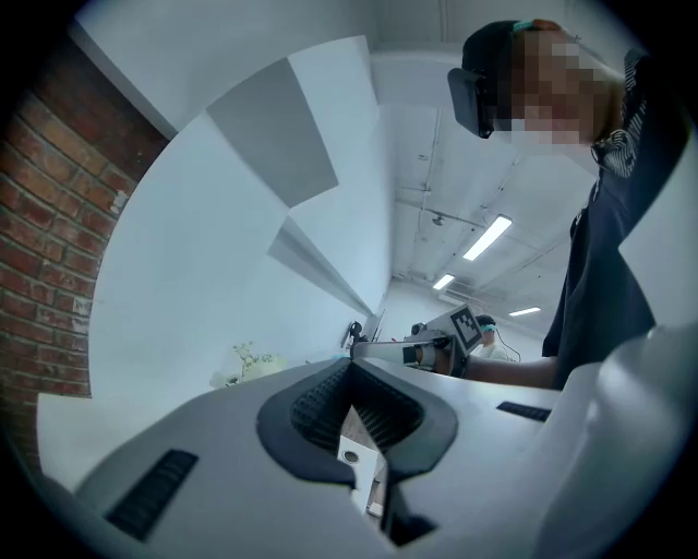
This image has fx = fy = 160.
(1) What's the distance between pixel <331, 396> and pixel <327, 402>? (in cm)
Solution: 0.4 centimetres.
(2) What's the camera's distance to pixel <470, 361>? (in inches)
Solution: 8.1 inches.
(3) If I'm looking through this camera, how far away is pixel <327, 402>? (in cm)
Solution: 7.8 centimetres.
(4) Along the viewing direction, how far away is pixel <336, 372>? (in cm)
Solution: 8.5 centimetres.
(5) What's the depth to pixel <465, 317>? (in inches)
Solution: 8.7 inches.
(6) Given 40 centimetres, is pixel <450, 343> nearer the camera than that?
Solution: Yes.
